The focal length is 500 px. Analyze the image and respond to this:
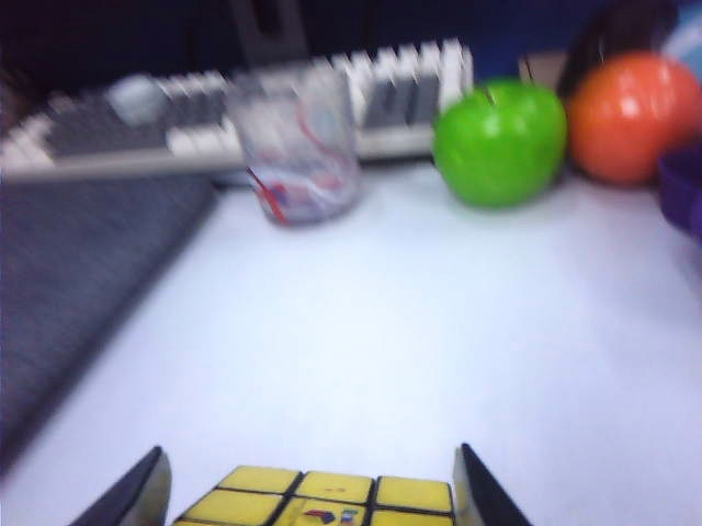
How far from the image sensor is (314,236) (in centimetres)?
32.4

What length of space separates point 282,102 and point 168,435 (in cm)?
18.2

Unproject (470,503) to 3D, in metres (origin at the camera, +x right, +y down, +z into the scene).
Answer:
(0.020, 0.043, 0.088)

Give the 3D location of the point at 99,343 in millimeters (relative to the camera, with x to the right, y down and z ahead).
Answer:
(-134, 43, 261)

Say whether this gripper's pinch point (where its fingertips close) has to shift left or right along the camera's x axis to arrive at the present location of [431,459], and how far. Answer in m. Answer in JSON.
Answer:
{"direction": "right", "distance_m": 0.036}

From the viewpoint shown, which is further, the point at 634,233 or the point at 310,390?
the point at 634,233

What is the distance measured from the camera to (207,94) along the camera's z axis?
1.495ft

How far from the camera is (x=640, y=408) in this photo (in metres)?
0.187

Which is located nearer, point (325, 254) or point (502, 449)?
point (502, 449)

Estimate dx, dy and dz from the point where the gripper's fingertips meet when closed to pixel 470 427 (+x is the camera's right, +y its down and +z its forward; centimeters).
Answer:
(5.2, 2.7, 9.5)

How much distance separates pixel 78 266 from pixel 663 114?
0.340 metres

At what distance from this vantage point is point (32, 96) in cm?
52.8

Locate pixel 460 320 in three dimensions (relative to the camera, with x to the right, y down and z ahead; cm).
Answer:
(5.0, 2.9, 24.0)

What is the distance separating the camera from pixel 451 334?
0.766ft

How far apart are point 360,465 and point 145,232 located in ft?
0.699

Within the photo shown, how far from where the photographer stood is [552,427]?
0.610ft

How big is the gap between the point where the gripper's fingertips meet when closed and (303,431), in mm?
111

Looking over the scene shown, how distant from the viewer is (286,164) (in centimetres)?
30.4

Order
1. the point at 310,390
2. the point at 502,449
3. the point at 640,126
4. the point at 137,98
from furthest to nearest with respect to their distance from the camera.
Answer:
1. the point at 137,98
2. the point at 640,126
3. the point at 310,390
4. the point at 502,449

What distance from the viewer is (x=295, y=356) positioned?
23.7 cm

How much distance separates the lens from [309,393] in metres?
0.217

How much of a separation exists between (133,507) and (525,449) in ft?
0.467

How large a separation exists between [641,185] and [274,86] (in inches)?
9.66

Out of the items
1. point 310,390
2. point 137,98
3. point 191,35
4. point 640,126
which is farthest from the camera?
point 191,35

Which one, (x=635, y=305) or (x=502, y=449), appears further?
(x=635, y=305)

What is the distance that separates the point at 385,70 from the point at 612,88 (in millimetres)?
195

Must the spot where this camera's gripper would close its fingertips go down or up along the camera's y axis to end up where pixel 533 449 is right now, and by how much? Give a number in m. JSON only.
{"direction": "down", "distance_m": 0.031}
